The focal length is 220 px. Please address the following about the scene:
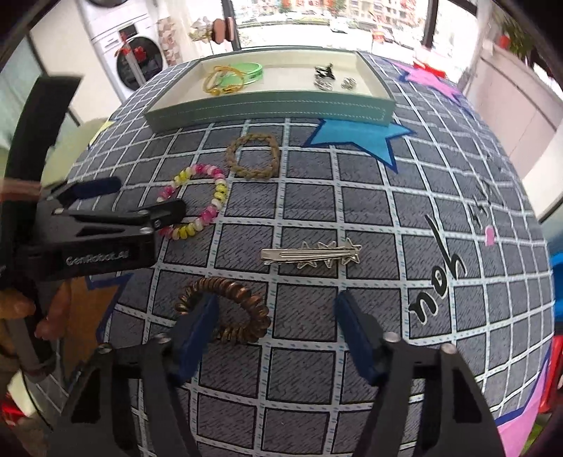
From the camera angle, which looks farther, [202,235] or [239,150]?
[239,150]

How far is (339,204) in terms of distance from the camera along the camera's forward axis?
0.153 meters

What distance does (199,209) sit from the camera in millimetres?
162

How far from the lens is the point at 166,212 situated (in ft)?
0.445

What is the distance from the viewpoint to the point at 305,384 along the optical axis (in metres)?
0.104

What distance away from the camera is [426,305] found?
11.4cm

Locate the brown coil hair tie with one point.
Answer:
(253, 302)

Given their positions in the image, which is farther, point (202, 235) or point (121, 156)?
point (121, 156)

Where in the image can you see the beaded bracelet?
(217, 192)

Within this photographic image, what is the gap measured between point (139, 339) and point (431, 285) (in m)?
0.210

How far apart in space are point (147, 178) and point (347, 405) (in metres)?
0.255

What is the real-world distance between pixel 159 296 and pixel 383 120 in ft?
0.868

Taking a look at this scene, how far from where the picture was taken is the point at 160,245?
0.498 feet

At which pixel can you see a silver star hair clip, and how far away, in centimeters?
(309, 254), 13.1 centimeters

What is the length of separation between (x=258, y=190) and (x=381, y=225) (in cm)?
9.6

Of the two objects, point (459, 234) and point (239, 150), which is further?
point (239, 150)

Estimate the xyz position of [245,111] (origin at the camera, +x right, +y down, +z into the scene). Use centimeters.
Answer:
(-3.2, -13.7, 20.1)

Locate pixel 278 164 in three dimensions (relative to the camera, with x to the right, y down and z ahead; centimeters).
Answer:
(0.2, -6.2, 17.0)

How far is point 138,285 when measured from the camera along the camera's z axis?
0.139m

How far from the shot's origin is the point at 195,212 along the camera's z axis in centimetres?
16.1
